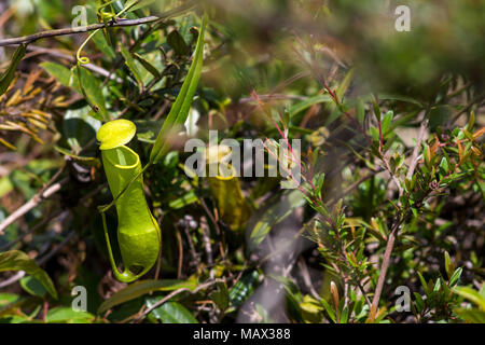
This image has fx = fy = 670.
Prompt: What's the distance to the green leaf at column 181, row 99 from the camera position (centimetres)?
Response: around 40.9 cm

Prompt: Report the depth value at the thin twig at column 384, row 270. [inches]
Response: around 18.1 in

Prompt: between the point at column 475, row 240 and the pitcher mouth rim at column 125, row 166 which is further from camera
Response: the point at column 475, row 240

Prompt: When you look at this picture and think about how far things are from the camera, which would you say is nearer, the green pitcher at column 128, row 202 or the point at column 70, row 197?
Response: the green pitcher at column 128, row 202

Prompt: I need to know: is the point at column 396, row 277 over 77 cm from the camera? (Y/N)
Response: N

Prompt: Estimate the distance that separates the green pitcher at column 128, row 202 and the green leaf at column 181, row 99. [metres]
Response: around 0.076 m

